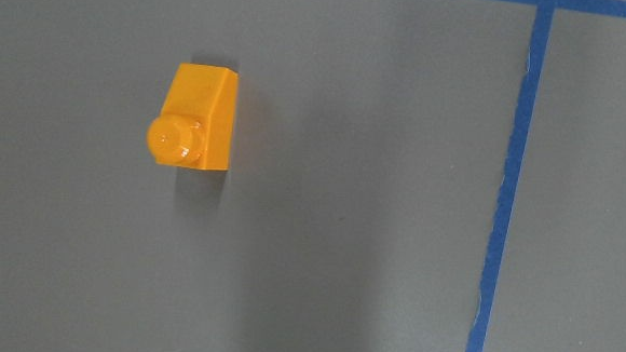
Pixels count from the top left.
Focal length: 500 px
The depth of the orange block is 11.0 in.
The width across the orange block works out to 1.8 in.
